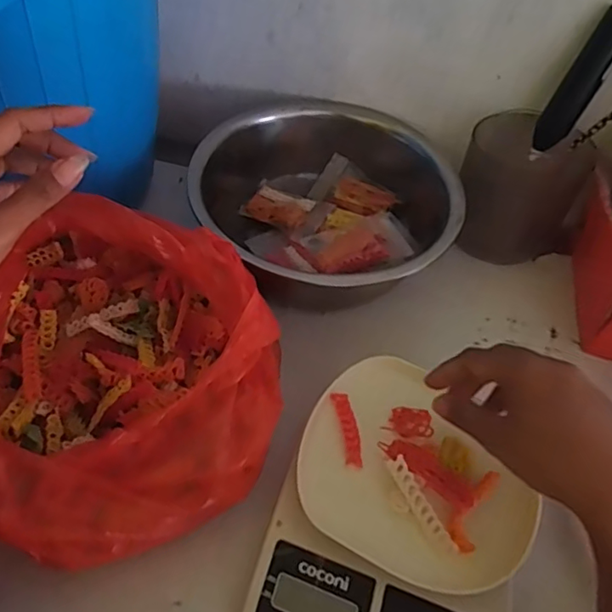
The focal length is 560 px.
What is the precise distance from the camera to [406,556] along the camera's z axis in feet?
1.286

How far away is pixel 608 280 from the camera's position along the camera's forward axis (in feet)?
1.704

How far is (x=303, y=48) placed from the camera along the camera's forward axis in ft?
1.865

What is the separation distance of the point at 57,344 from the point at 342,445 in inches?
9.49

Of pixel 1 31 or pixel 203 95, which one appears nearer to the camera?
pixel 1 31

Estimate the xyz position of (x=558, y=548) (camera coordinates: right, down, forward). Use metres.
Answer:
(0.170, 0.166, 0.440)

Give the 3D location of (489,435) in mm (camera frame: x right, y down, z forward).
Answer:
(108, 77, 374)

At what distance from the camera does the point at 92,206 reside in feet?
1.448

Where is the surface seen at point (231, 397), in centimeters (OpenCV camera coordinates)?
(-5.5, 6.4, 39.9)

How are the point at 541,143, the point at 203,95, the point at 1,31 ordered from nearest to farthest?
1. the point at 1,31
2. the point at 541,143
3. the point at 203,95

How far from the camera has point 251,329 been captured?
1.343ft

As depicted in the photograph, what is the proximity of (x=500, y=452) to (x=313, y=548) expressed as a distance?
0.472 feet

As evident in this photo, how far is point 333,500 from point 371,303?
0.214 m

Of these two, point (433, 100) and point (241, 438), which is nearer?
point (241, 438)

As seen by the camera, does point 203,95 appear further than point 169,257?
Yes

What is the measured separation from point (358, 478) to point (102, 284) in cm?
26.4

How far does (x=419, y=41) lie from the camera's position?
0.546 meters

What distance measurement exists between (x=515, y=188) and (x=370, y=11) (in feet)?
0.731

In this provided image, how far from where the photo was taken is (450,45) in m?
0.547

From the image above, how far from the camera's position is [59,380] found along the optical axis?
420 mm

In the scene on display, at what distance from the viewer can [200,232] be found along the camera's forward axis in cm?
43.7

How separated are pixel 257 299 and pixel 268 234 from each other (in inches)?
7.86

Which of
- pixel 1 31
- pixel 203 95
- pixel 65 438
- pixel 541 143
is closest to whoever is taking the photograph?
pixel 1 31
